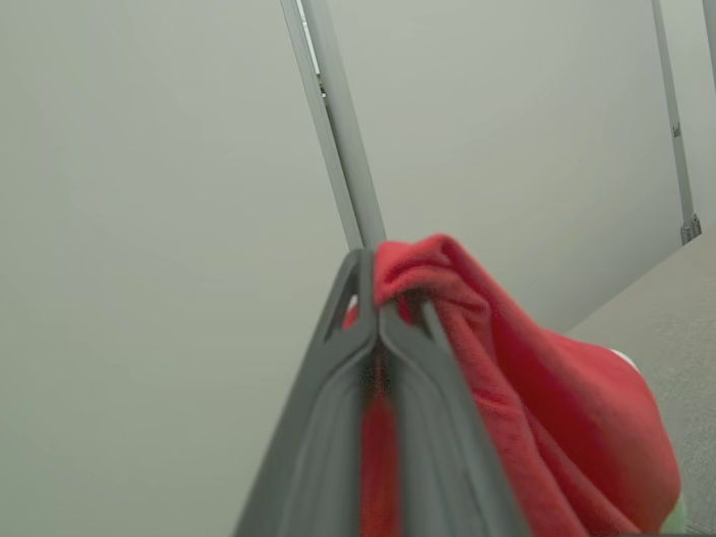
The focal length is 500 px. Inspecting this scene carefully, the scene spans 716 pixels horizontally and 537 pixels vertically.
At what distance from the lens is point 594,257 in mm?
1154

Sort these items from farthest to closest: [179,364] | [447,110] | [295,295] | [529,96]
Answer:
1. [529,96]
2. [447,110]
3. [295,295]
4. [179,364]

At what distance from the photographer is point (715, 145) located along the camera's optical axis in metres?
1.255

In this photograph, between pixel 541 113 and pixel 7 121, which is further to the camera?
pixel 541 113

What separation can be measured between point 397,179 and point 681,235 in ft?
3.398

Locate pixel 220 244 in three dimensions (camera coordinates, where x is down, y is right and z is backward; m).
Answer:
(-0.033, -0.182, -0.679)

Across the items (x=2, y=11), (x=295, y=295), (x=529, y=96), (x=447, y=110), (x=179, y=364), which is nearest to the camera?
(x=2, y=11)

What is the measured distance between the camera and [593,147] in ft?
3.652

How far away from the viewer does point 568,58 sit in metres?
1.035

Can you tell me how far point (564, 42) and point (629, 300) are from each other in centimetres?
63.8

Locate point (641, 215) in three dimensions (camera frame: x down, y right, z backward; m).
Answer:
(-0.138, 0.751, -1.255)

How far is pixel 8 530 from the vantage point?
1.891ft

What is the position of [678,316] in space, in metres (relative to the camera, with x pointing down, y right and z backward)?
(0.060, 0.394, -0.588)

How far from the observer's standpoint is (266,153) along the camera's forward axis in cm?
70.3

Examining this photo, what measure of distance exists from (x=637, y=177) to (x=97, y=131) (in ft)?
3.996

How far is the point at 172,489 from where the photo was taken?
2.203 ft

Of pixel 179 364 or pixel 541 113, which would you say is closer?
pixel 179 364

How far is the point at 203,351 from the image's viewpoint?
68.0 cm

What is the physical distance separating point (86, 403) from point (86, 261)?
16.6cm

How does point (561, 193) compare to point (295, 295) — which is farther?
point (561, 193)

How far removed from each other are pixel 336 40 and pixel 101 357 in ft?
1.780

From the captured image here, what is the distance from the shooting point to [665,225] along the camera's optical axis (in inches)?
52.43

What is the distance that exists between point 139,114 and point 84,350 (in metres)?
0.287
